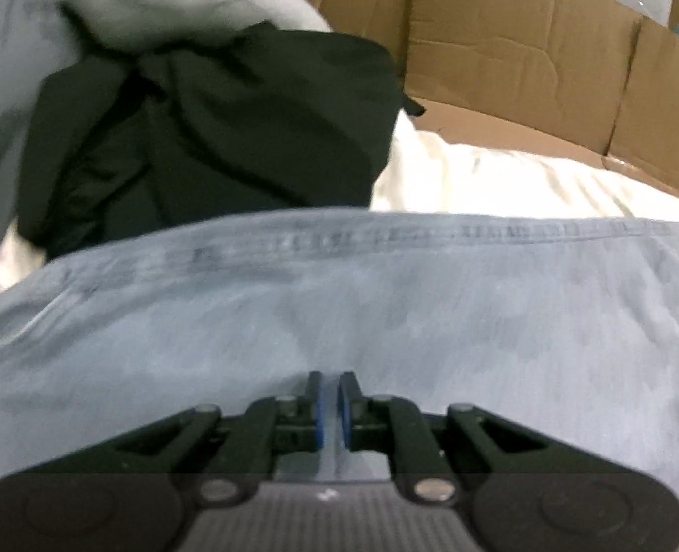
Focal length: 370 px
The surface at [562, 330] and the surface at [502, 400] sit about 6.5 centimetres from each other.
The surface at [168, 202] sits 18.6 centimetres from the camera.
In this image, the depth of the surface at [502, 400] is roughly 16.5 centimetres.
Measured from the camera, the farther of the surface at [477, 243] and the surface at [552, 181] is the surface at [552, 181].
Of the surface at [559, 423] and the surface at [483, 269], the more remote from the camera is the surface at [483, 269].
The distance from the camera to the surface at [562, 330] is 19.1 centimetres.
